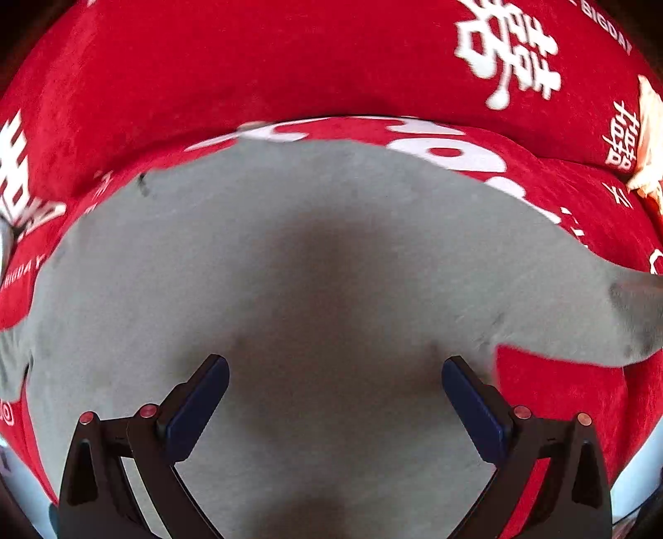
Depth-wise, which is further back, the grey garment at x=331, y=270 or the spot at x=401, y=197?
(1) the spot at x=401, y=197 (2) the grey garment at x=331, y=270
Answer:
1
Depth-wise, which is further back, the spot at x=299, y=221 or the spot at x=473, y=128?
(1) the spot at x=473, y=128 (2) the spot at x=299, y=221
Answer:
1
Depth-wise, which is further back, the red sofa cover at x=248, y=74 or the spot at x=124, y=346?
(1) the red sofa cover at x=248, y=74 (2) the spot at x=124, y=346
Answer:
1
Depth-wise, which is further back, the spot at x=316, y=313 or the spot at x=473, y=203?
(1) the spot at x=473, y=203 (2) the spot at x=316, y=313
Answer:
1
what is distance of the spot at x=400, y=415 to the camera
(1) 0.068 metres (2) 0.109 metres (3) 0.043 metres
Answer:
2
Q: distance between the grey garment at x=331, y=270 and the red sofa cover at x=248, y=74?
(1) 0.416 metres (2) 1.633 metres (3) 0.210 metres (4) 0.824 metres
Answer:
3
